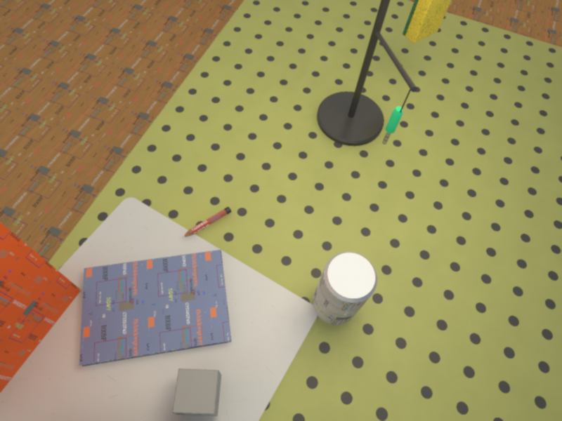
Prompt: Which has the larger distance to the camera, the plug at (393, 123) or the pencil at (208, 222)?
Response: The pencil.

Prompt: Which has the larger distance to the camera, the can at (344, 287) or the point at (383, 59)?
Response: The point at (383, 59).

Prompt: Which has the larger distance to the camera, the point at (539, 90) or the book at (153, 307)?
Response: The point at (539, 90).

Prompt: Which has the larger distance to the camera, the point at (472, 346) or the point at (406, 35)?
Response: The point at (406, 35).

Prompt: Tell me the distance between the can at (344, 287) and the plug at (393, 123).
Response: 222mm.

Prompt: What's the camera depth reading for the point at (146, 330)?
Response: 569mm.

